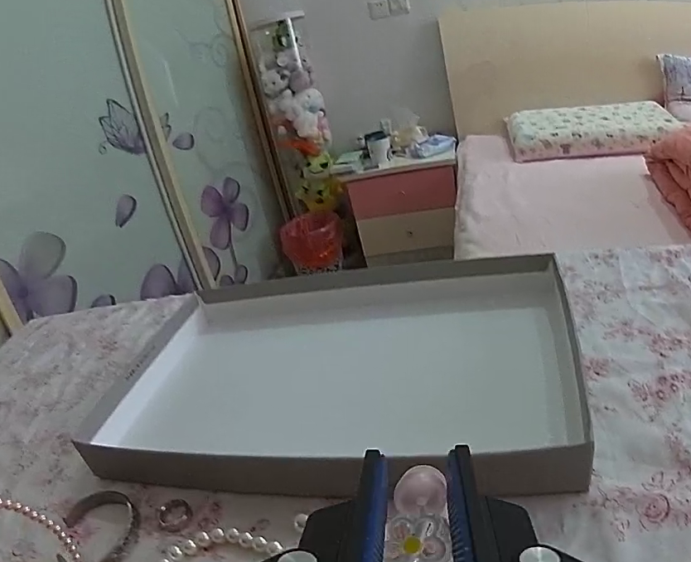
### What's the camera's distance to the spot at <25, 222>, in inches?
42.9 in

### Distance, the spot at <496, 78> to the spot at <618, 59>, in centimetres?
53.9 cm

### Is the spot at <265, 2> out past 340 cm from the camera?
nope

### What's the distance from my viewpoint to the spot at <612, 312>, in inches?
13.4 in

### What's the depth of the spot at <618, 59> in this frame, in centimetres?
179.4 cm

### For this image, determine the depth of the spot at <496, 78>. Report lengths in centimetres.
197.8 cm

